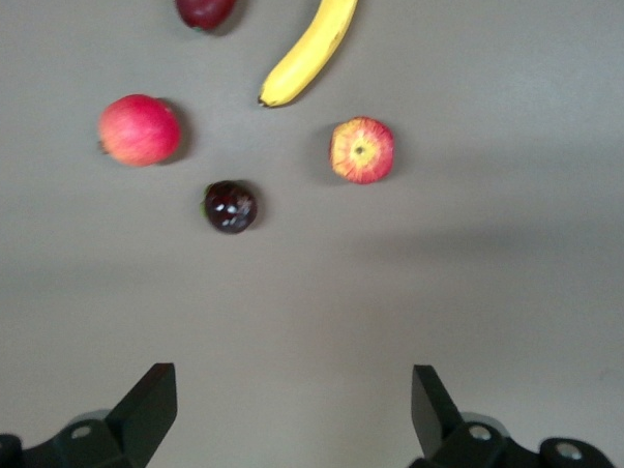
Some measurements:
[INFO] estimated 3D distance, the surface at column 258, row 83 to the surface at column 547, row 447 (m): 0.439
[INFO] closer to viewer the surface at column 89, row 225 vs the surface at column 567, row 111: surface at column 567, row 111
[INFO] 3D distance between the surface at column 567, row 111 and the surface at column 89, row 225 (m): 0.584
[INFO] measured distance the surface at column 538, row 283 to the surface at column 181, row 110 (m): 0.478
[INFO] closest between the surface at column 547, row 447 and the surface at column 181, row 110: surface at column 547, row 447
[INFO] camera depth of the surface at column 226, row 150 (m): 0.476
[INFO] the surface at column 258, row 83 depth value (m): 0.456
